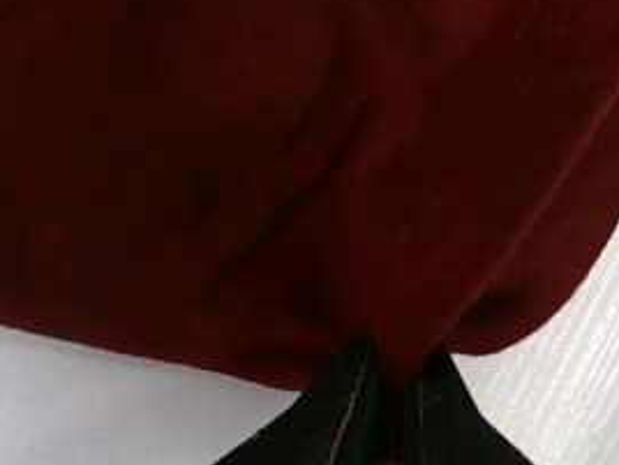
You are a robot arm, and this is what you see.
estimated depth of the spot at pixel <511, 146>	6 in
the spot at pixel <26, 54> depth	6 in
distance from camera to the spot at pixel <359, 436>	5 in
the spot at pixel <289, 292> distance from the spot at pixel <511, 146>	2 in
